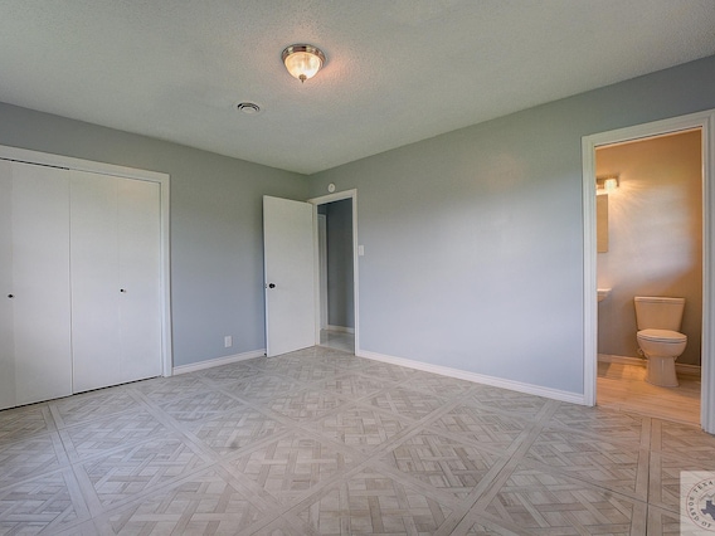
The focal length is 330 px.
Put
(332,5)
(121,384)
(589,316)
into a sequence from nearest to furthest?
(332,5) → (589,316) → (121,384)

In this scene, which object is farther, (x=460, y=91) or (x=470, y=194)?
(x=470, y=194)

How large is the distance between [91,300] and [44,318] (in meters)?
0.35

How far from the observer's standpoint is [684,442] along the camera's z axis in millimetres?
2115

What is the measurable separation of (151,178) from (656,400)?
16.8 feet

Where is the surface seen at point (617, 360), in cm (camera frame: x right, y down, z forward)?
(302, 107, 386)

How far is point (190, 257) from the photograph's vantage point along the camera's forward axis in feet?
11.9

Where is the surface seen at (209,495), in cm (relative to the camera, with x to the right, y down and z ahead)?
(-75, 114, 162)

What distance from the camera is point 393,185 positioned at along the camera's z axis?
3.88 m

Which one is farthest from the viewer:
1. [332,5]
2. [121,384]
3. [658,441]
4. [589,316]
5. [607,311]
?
[607,311]

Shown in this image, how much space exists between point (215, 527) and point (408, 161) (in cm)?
353

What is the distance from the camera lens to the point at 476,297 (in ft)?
10.7

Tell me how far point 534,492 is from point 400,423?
0.94 metres

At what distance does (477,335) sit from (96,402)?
3535mm

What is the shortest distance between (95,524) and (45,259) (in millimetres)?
2399

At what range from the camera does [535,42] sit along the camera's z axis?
6.66 feet

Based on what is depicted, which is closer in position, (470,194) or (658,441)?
(658,441)

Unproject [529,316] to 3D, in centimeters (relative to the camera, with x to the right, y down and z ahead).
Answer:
(153, 43, 294)

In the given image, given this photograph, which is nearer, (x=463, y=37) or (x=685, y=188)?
(x=463, y=37)

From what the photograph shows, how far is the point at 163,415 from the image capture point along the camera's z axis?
2.52 meters

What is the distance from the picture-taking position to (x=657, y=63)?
2.29 metres

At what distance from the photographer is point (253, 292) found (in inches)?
166

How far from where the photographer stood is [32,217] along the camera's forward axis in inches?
107
